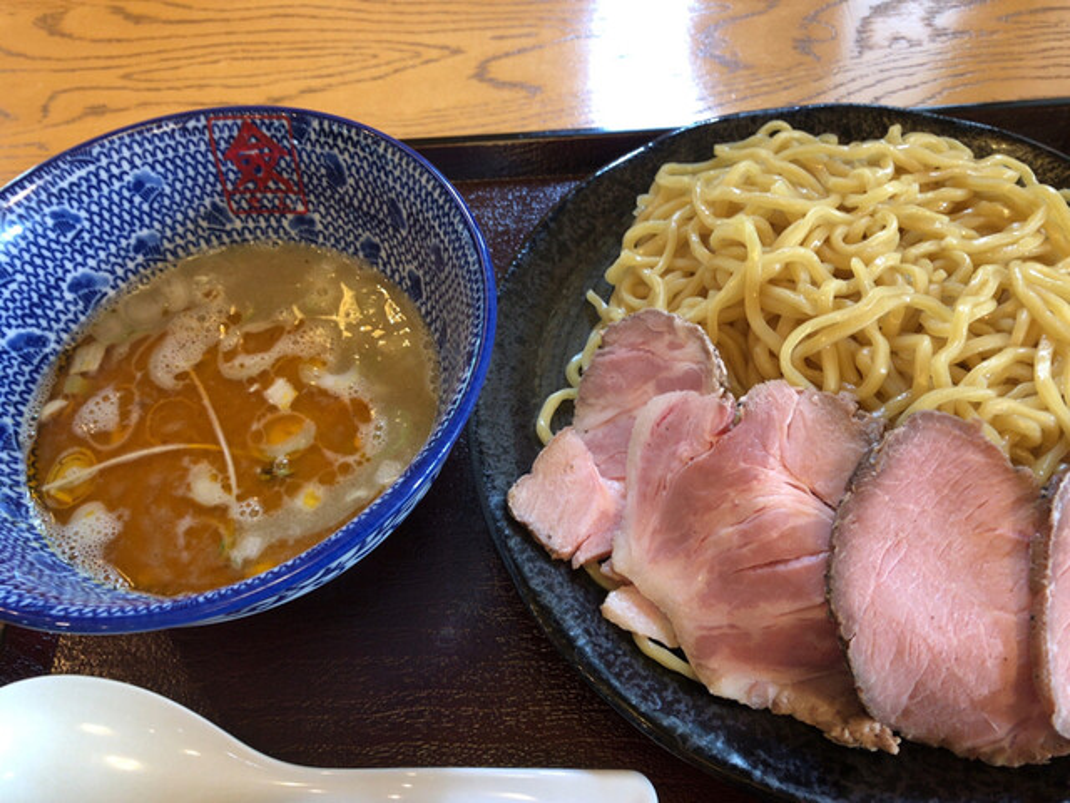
From the image, the width of the dipping broth @ 229,415 is estimated at eleven centimetres.
Between the soup ingredient piece @ 749,546 and the dipping broth @ 229,415, the distance is fourteen centimetres.
A gripper closing on the soup ingredient piece @ 749,546 needs an opening of about six centimetres.
The dipping broth @ 229,415 lies at roughly twenty-seven centimetres from the camera.
